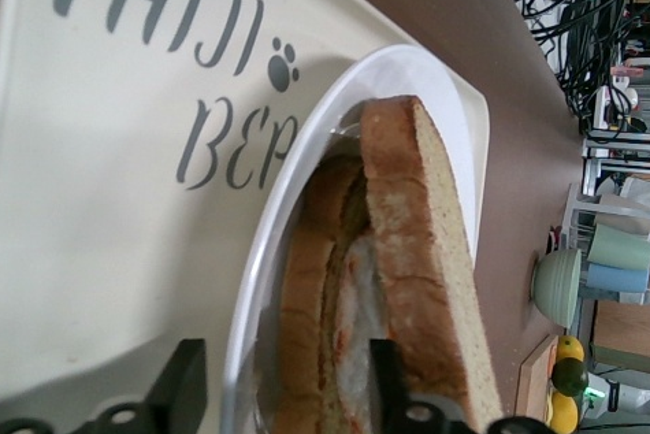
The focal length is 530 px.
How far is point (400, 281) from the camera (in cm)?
14.8
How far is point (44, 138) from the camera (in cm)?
12.3
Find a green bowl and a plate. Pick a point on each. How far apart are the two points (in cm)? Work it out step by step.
Green bowl: at (556, 273), depth ~ 78.1 cm
Plate: at (394, 70), depth ~ 20.8 cm
Offset in the image plane ~ 37.6 cm
Depth offset = 78.1 - 20.8 = 57.3 cm
Straight-line distance = sqrt(offset in the image plane**2 + depth offset**2) = sqrt(37.6**2 + 57.3**2) = 68.5 cm
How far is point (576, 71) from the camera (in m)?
0.977
